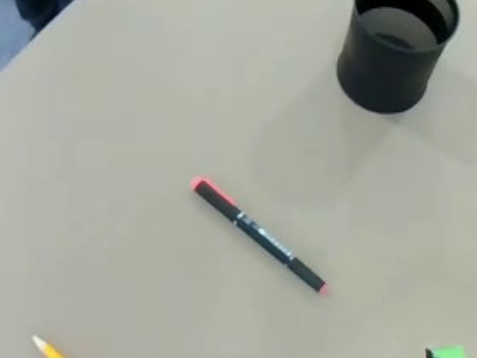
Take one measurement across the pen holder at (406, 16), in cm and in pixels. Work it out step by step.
Real span ≈ 7.2 cm
Edges: (351, 18), (437, 60)
Apparent span = sqrt((437 - 351)^2 + (60 - 18)^2) = 96 px
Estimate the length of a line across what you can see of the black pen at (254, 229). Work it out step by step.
Real span ≈ 13.5 cm
Edges: (194, 180), (325, 288)
Apparent span = sqrt((325 - 194)^2 + (288 - 180)^2) = 170 px
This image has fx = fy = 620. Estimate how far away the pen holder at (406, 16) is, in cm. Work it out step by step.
Depth = focal length * real span / apparent span = 620 * 7.2 / 96 = 46.5 cm
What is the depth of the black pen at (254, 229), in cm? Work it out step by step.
Depth = focal length * real span / apparent span = 620 * 13.5 / 170 = 49.2 cm
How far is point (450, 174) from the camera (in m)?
0.504
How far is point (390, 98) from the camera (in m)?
0.495
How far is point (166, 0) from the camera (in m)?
0.561
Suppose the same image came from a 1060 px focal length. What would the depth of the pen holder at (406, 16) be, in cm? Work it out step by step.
Depth = focal length * real span / apparent span = 1060 * 7.2 / 96 = 79.5 cm
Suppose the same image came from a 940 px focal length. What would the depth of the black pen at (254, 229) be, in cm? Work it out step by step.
Depth = focal length * real span / apparent span = 940 * 13.5 / 170 = 74.6 cm
